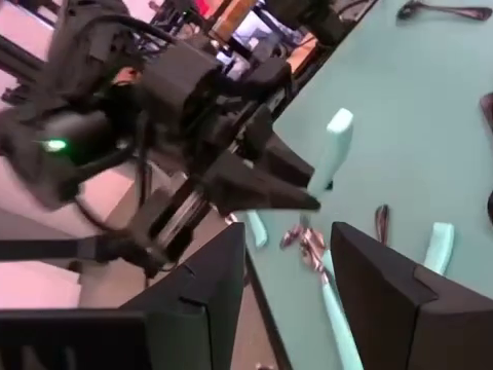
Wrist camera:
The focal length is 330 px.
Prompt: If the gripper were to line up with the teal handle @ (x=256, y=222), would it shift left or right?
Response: Left.

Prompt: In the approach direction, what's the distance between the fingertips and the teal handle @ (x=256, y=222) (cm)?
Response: 39.3cm.

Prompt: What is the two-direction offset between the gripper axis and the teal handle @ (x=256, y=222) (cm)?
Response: Left: 2.5cm; down: 19.3cm.

